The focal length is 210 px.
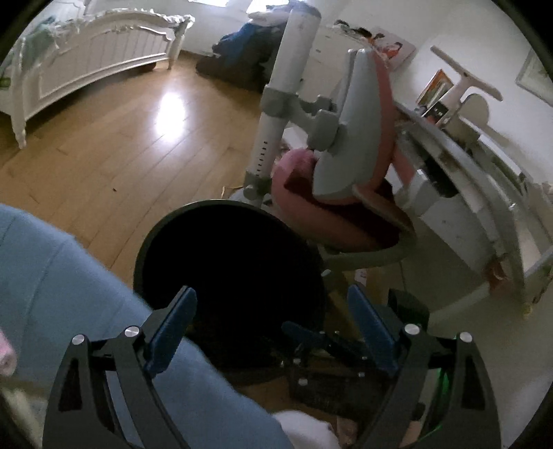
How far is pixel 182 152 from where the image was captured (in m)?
1.060

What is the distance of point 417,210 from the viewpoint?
11.14 inches

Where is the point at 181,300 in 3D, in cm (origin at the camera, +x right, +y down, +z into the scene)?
(-4.5, 3.5, 9.4)

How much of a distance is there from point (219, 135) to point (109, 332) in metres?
1.438

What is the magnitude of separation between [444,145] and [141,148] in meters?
1.241

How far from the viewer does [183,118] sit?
1.250 m

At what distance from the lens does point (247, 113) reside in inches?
67.44

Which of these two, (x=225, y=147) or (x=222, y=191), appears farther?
(x=225, y=147)

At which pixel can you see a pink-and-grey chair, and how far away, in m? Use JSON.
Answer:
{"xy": [346, 165], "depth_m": 0.459}

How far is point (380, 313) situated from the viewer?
3.17 inches

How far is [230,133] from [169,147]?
502 mm

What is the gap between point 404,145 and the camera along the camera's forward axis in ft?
1.090

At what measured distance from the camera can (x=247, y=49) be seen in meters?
1.702

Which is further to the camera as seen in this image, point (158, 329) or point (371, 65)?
point (371, 65)

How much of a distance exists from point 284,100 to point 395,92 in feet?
5.857

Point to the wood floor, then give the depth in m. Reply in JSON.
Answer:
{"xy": [114, 145], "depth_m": 0.851}

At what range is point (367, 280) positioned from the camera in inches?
40.44

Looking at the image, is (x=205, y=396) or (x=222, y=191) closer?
(x=205, y=396)

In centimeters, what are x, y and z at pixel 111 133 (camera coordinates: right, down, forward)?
(-93.4, -56.5, 88.0)
